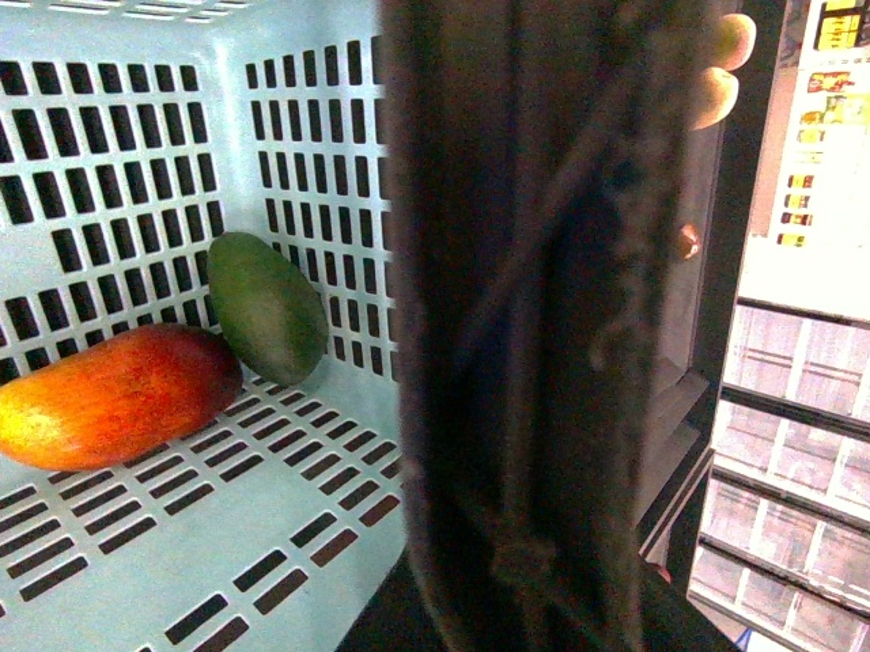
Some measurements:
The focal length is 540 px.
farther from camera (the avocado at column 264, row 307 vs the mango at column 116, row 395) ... the avocado
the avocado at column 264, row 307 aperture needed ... 5.6 centimeters
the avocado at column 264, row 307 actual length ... 8.7 centimeters
